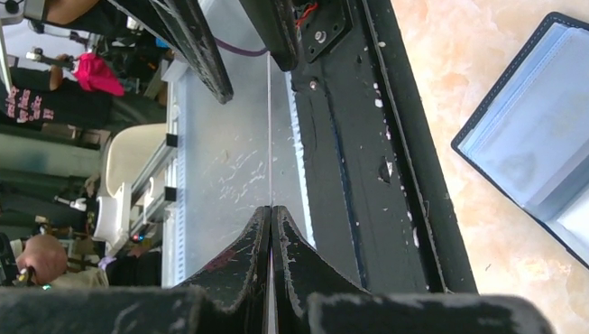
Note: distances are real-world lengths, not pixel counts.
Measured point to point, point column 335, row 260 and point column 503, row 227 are 15.7cm apart.
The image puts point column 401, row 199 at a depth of 31.7cm.
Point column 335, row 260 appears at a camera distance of 36.4cm.
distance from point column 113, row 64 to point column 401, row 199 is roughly 291.9cm
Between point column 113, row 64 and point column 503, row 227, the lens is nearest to point column 503, row 227.
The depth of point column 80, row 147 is 362.3cm.
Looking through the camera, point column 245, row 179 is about 53.2cm away.
